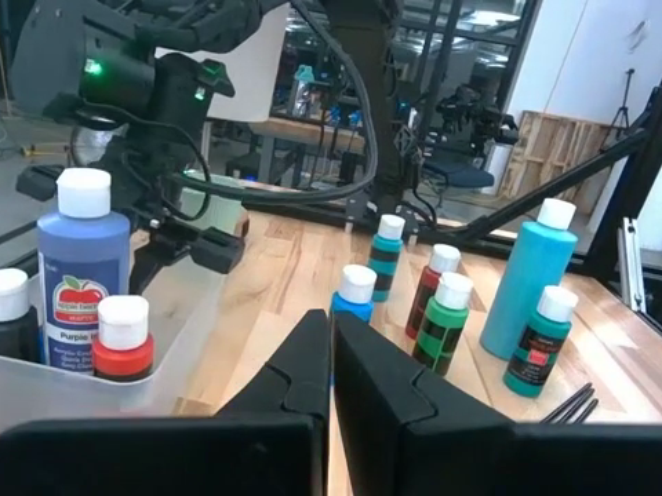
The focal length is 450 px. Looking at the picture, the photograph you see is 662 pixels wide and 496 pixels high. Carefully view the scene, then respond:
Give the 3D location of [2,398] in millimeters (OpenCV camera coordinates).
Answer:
(-190, 87, 242)

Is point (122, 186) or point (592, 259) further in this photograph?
point (592, 259)

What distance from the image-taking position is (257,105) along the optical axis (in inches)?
21.66

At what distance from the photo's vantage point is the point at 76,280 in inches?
9.11

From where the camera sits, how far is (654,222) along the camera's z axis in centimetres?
380.4

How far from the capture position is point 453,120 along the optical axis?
242.6 cm

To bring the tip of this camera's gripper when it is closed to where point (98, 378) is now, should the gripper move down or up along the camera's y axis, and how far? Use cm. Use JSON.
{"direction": "down", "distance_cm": 5.2}

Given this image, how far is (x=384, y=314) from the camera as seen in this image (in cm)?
51.0

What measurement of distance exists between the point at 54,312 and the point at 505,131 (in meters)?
1.844

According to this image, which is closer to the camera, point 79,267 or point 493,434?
point 493,434

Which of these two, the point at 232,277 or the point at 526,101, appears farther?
the point at 526,101

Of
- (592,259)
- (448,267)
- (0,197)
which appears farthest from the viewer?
(0,197)

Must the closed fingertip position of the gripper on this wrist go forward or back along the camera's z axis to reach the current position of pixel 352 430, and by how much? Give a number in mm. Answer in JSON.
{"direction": "back", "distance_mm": 27}

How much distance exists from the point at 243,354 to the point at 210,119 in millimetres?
290

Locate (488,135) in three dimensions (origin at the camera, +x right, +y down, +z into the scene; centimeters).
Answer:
(66.6, -47.7, 194.7)

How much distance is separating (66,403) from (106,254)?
0.089 m

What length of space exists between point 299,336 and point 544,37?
5.271m

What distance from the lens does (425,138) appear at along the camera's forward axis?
2592 millimetres

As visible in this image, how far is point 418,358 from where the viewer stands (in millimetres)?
400

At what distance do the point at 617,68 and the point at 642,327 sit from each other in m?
4.699

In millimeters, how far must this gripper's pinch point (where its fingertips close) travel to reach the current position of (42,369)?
202

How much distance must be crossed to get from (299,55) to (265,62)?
1.795 meters

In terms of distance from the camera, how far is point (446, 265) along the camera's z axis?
441 millimetres

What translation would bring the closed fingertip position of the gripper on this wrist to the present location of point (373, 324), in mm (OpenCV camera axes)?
(42, 62, 375)

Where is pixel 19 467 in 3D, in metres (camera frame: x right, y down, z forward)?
(-0.024, 0.017, 0.032)

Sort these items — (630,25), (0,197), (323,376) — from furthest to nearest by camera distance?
(630,25), (0,197), (323,376)

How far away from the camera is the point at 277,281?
53.2cm
